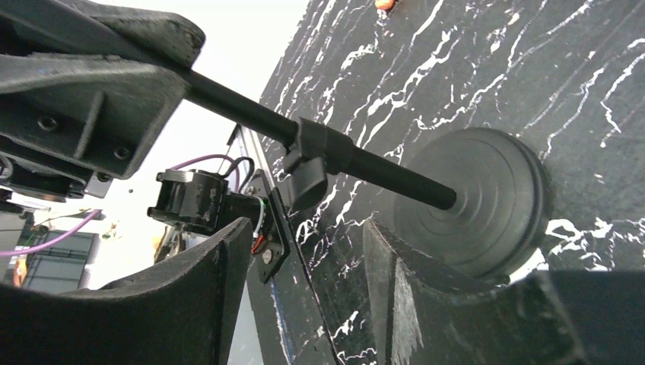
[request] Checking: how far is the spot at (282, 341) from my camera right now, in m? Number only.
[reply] 0.382
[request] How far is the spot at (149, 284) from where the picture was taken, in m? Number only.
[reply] 0.073
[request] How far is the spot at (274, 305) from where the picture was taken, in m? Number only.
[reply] 0.417
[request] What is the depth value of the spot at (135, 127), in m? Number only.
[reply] 0.141
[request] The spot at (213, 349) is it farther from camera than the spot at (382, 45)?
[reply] No.
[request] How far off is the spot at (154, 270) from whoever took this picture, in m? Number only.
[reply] 0.088
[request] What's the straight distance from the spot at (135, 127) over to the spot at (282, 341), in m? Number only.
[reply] 0.319
